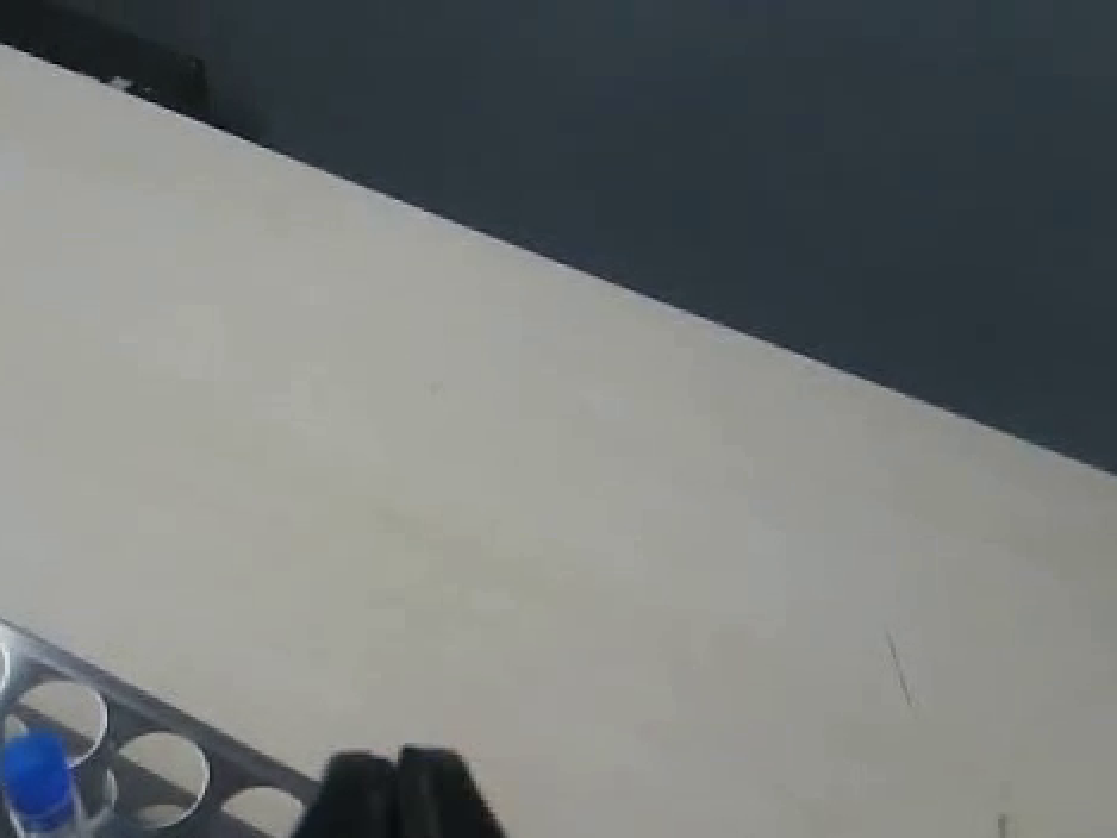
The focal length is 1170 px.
what is distance of the blue cap to the camera -> 213 mm
From end to end, how long is the blue cap? -> 18 mm
